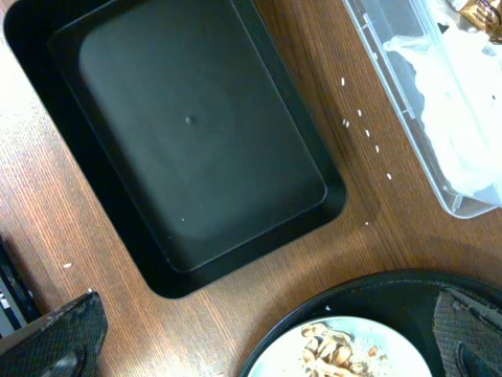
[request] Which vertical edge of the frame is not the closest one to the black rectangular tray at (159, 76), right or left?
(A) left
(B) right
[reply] (B) right
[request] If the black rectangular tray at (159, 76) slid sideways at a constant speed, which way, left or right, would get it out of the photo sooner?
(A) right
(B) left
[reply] (B) left
